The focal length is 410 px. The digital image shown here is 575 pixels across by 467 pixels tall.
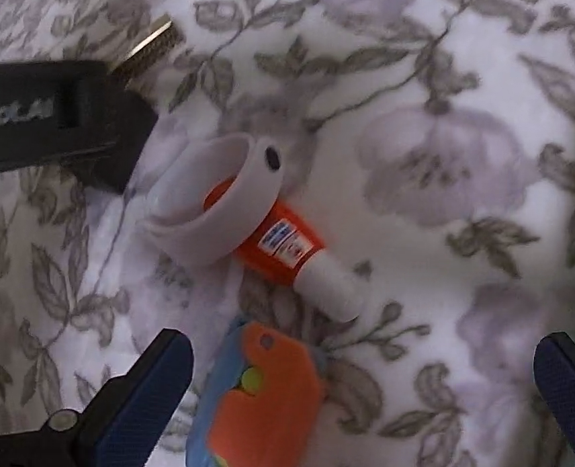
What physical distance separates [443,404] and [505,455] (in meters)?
0.03

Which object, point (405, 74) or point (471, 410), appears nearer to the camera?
point (471, 410)

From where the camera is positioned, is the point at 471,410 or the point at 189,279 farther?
the point at 189,279

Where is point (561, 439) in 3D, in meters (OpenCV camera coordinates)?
(0.095, 0.078, 0.112)

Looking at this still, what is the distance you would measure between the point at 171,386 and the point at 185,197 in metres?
0.09

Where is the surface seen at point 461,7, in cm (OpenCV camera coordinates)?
(8.8, -12.0, 18.2)

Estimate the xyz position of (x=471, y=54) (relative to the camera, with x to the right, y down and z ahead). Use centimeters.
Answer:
(8.6, -8.7, 17.2)

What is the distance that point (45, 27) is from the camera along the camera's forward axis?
1.130 ft

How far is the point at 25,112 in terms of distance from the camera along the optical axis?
0.237 feet

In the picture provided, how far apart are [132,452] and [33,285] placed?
19.0cm

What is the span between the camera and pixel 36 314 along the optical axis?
0.698 feet

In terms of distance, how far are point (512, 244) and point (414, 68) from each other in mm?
96

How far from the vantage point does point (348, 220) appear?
0.17 metres

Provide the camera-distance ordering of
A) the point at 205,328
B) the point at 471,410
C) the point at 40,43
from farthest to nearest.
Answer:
1. the point at 40,43
2. the point at 205,328
3. the point at 471,410

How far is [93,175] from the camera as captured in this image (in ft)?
0.65

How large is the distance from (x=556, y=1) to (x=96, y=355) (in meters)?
0.31

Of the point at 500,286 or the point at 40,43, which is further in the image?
the point at 40,43

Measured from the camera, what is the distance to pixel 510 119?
15.6 centimetres

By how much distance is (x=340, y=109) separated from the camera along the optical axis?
0.609ft

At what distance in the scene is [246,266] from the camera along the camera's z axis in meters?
0.18

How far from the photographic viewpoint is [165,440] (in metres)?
0.16

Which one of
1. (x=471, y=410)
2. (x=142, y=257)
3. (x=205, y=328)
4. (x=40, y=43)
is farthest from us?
(x=40, y=43)
